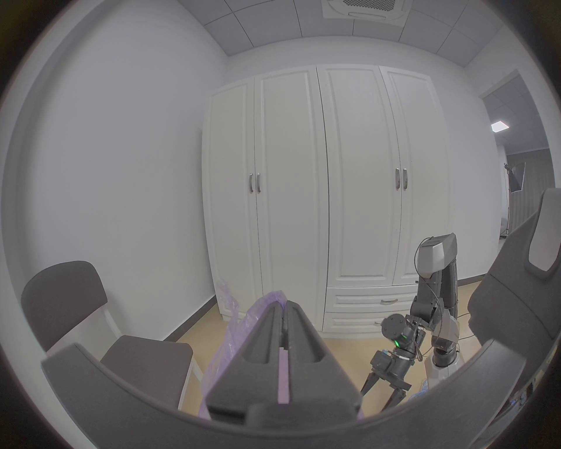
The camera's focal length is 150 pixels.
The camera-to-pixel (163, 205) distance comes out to 83.9 cm.
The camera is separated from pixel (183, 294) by 97.3 cm.
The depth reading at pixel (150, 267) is 72.9 cm.
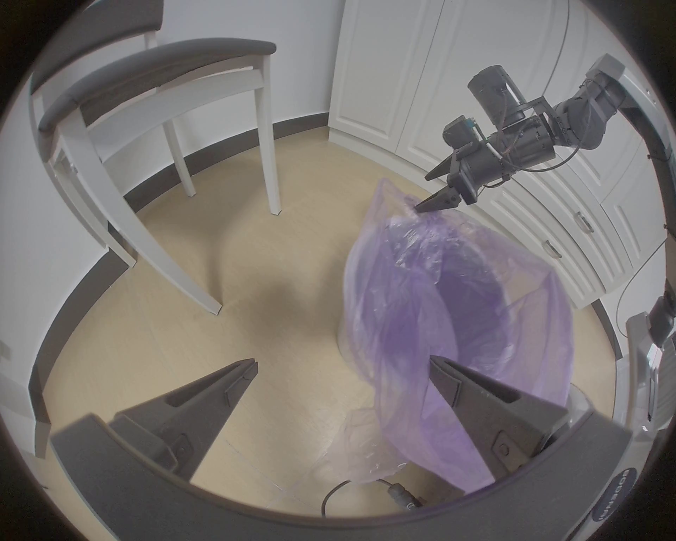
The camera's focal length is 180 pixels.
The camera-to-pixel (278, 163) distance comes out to 70.1 cm.
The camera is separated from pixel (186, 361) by 29.4 cm.
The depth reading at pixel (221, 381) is 6.2 cm.
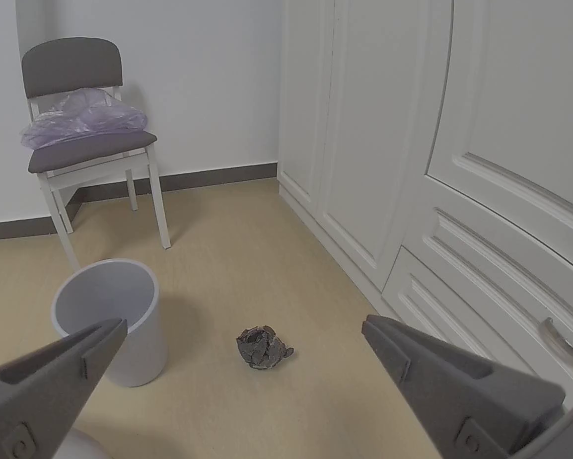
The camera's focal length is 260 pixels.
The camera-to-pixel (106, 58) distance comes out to 68.7 cm.
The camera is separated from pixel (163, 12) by 79.9 cm.
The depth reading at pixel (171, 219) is 107.8 cm.
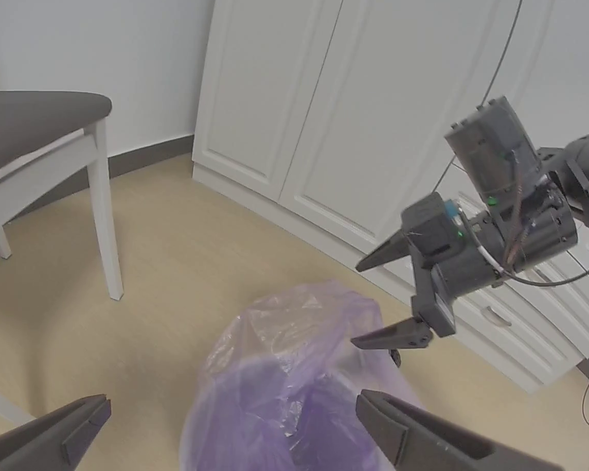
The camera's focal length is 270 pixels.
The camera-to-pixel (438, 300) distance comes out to 20.5 cm.
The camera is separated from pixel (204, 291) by 62.5 cm.
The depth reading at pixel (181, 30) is 83.2 cm.
